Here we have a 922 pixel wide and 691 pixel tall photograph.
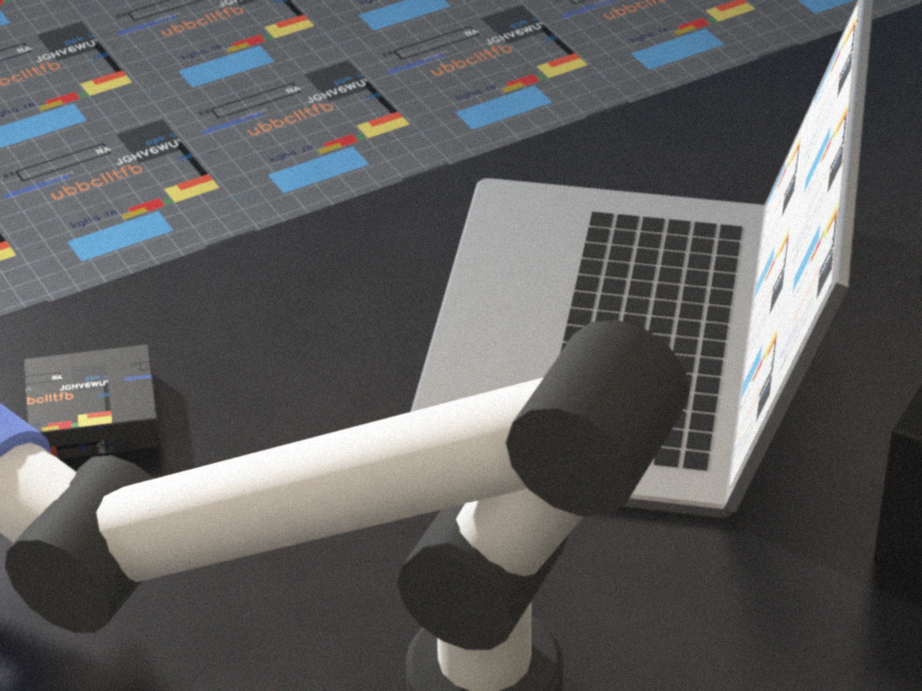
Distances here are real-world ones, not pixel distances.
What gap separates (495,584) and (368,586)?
211 millimetres

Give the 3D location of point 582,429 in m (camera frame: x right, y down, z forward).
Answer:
(0.060, 0.042, 1.192)

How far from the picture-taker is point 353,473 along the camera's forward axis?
127.3 centimetres

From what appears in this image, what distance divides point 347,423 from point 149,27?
1750 mm

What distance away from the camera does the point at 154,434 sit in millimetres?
1583

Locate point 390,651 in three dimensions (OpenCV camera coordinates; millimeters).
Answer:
(-43, 186, 1449)

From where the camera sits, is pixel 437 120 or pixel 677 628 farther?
pixel 437 120

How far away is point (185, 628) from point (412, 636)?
140 mm

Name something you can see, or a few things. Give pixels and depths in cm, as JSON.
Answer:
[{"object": "laptop", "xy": [673, 283], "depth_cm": 169.9}]

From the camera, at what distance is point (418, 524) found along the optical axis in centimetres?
153.3

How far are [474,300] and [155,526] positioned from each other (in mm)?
420

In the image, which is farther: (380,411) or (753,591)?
(380,411)

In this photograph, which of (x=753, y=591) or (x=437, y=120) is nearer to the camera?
(x=753, y=591)

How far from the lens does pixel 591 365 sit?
121.5cm

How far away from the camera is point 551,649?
55.23 inches

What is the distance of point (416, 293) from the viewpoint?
1712 millimetres

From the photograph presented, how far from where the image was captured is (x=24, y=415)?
1617mm

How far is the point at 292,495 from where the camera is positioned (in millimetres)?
1290
